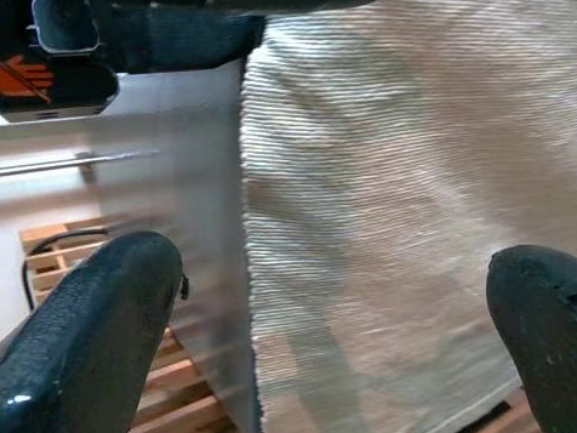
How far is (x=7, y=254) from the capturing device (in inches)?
23.69

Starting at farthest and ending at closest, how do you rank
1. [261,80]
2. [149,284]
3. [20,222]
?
[20,222] > [261,80] > [149,284]

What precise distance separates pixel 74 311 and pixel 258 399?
166 mm

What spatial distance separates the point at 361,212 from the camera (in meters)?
0.199

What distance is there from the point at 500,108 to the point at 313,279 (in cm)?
11.1

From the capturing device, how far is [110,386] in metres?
0.071

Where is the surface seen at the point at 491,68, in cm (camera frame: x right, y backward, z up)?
(8.4, -20.1, 6.1)

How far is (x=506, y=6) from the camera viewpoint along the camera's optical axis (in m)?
0.193

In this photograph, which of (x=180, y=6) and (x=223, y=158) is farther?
(x=223, y=158)

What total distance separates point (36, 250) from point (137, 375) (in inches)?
22.35

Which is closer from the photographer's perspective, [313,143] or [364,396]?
[313,143]

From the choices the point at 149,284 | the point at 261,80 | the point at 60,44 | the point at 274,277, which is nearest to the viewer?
the point at 149,284

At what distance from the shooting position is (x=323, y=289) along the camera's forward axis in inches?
8.20

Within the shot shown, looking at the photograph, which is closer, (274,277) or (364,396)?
(274,277)

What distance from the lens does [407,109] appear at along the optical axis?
191 mm

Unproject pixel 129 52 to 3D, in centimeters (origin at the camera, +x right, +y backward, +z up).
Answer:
(-4.2, -12.9, 4.3)

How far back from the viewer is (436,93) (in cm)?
19.4

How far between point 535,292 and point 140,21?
0.362 feet

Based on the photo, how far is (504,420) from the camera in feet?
1.120

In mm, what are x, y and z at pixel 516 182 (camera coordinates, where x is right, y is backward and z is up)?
(114, -243, 17)

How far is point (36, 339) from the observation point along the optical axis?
0.202ft

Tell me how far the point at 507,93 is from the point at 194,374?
11.82 inches
